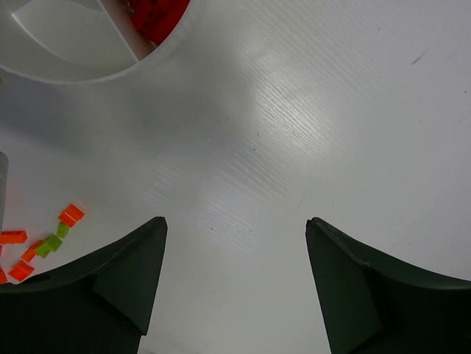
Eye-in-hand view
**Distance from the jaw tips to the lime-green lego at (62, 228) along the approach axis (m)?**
The axial distance from the jaws to the lime-green lego at (62, 228) is 0.067 metres.

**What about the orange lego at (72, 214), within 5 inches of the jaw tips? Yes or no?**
No.

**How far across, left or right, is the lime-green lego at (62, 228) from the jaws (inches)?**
The side offset from the fingertips to the lime-green lego at (62, 228) works out to 6.6 inches to the left.

